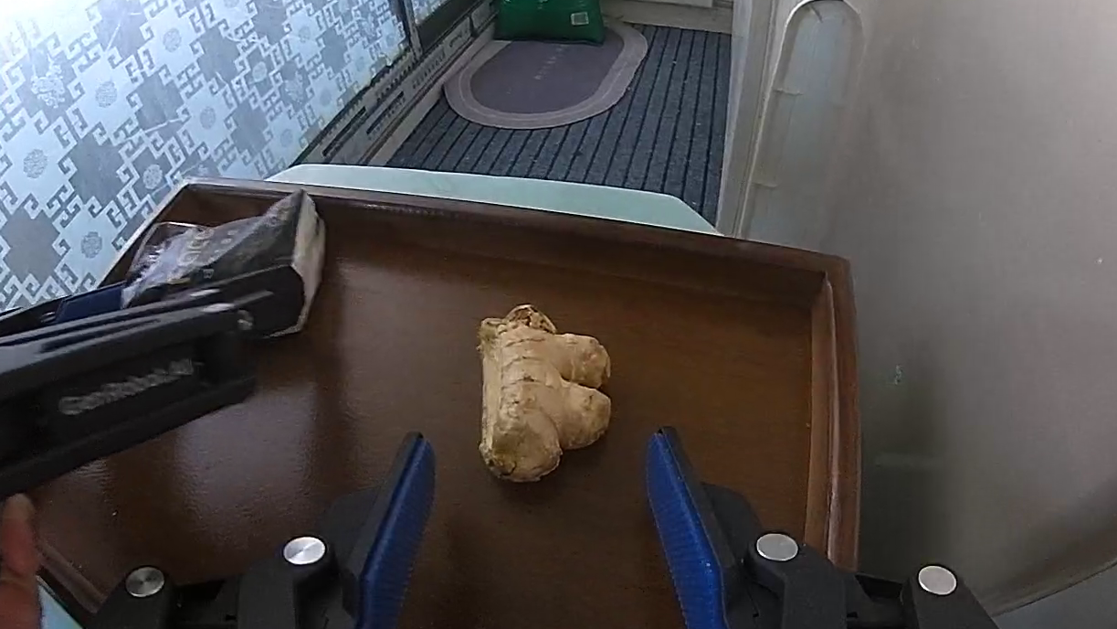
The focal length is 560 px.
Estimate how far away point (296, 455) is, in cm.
14.6
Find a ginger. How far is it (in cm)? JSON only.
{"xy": [542, 407], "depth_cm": 13.1}
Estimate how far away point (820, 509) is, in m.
0.12
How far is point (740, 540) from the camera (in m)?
0.08
